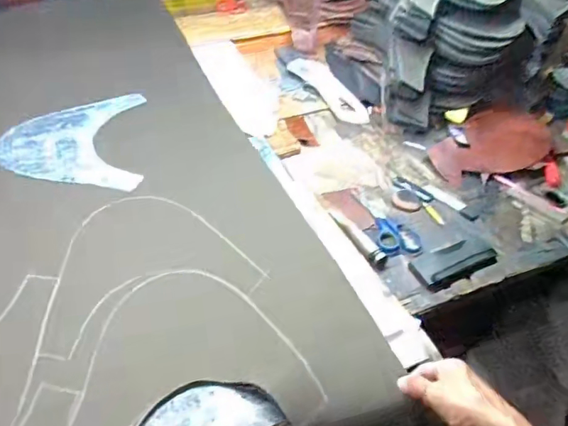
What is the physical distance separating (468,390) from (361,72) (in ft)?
2.951

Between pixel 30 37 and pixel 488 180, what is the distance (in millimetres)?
1041

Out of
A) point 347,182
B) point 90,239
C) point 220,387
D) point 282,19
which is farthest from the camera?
point 282,19

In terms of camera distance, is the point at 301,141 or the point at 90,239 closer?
the point at 90,239

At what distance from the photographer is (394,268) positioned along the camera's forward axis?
78.8 centimetres

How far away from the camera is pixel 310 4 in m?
1.393

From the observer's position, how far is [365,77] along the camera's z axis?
47.73 inches

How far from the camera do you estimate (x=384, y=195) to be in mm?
923

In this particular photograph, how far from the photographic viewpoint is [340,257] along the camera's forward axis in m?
0.757

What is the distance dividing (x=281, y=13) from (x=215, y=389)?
3.613ft

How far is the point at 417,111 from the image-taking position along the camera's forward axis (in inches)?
42.81

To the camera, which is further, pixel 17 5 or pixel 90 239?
pixel 17 5

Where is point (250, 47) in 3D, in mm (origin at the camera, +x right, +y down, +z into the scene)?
(-86, -431, 1293)

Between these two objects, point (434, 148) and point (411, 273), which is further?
point (434, 148)

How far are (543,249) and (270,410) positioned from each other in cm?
56.3

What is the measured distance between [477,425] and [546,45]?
785 mm

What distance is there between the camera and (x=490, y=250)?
0.821 metres

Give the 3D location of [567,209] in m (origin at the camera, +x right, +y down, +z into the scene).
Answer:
(0.532, -0.007, 0.942)

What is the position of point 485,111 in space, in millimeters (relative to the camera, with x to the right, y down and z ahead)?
(437, -220, 1087)

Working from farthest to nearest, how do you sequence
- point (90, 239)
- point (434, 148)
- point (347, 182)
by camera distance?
point (434, 148) > point (347, 182) > point (90, 239)

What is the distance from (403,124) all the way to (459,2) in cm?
26.3

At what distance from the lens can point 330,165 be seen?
0.992 m

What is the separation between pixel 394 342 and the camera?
2.099ft
